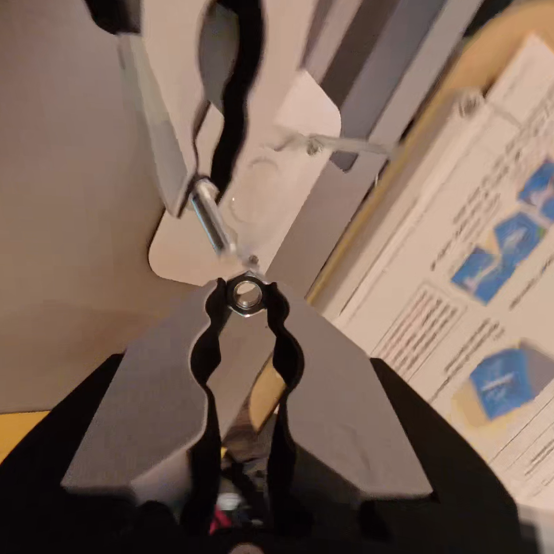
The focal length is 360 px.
Input: Let me know the depth of the bolt at (x=208, y=219). Measure in millimeters.
Output: 152
Input: The spot at pixel (x=408, y=61) and the bolt at (x=208, y=219): distance in millimeters?
Output: 414
Input: What's the range from the camera to the spot at pixel (x=308, y=321) in millimeters?
Output: 109
Input: In this picture, how far from the camera is the spot at pixel (x=94, y=31) in millimeters?
Output: 234
Input: What's the distance to the spot at pixel (x=5, y=407) from the camera position in millimeters?
Output: 295
Input: Tell me the distance from the viewpoint to the spot at pixel (x=194, y=134). Measure in millimeters.
Output: 137
